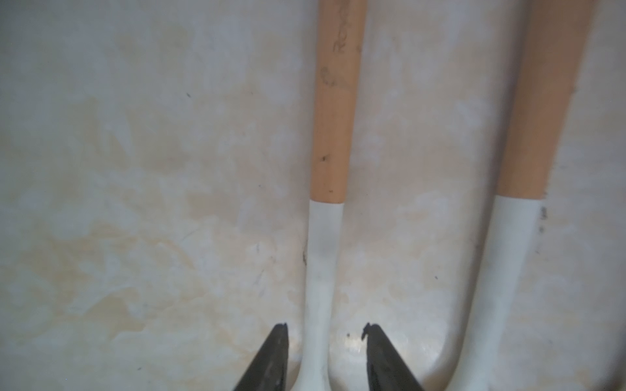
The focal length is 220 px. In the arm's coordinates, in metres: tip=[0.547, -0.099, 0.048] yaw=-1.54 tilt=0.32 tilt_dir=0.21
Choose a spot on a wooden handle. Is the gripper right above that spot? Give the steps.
Wooden handle: pixel (333, 143)
Where the gripper would land: (323, 299)
Offset right in the image ≈ 0.005 m
Offset up in the image ≈ 0.076 m
Image right, in the arm's axes = (cos(yaw), sin(yaw)) = (cos(-1.54), sin(-1.54)) = (0.031, -1.000)
Image up, in the arm's axes = (-sin(yaw), cos(yaw)) = (1.000, 0.031)
Move = offset right × image right + offset up × image up = 0.005 × (0.031, -1.000) + 0.076 × (1.000, 0.031) = (0.076, -0.003) m
Target = tip + move = (0.547, -0.099) + (0.076, -0.003) = (0.623, -0.102) m
Length of the move = √(0.076² + (-0.003)²) = 0.076 m
Lined up (within 0.02 m)? 0.076 ≥ 0.02, so no
